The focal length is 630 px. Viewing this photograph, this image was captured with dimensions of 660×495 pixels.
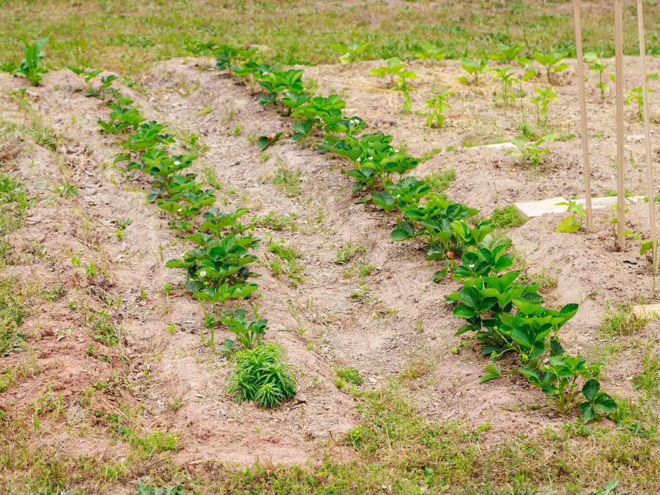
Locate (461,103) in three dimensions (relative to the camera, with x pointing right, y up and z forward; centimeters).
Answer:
(172, 189, 824)

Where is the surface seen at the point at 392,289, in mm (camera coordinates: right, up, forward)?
(478, -322, 4840)

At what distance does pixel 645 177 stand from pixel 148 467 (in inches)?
204

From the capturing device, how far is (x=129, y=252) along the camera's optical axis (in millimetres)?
5335

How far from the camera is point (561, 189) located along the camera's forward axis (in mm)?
5845

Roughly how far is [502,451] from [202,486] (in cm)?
148

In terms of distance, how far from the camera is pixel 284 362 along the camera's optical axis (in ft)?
12.5

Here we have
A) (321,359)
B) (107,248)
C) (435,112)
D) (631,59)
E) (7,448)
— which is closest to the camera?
(7,448)

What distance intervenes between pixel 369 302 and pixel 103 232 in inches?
99.8

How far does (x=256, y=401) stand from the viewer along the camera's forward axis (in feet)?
11.7

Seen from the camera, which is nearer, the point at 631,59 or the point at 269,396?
the point at 269,396

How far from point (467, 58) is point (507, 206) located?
5324 mm

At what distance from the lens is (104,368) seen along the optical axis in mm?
3795

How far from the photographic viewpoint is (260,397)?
355cm

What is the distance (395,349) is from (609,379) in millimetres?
1321

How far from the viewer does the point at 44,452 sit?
3029 mm

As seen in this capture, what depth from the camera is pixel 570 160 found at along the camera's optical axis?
21.0ft

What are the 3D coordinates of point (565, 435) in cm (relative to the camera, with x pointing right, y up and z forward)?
(119, -95, 318)

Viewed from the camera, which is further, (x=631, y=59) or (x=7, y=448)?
(x=631, y=59)

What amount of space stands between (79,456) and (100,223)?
3171mm

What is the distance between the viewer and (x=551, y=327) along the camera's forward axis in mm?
3459

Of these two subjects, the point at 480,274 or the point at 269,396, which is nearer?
the point at 269,396

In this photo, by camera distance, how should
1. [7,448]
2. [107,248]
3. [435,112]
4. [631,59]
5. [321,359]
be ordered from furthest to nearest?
[631,59] > [435,112] > [107,248] > [321,359] > [7,448]
